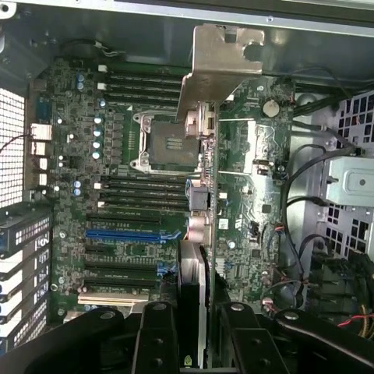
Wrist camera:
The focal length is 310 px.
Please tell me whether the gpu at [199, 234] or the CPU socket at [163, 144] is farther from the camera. The CPU socket
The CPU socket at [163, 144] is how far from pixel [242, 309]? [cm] 28.4 centimeters
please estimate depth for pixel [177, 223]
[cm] 38.0 centimeters
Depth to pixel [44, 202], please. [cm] 36.1 centimeters
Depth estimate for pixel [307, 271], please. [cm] 38.2 centimeters
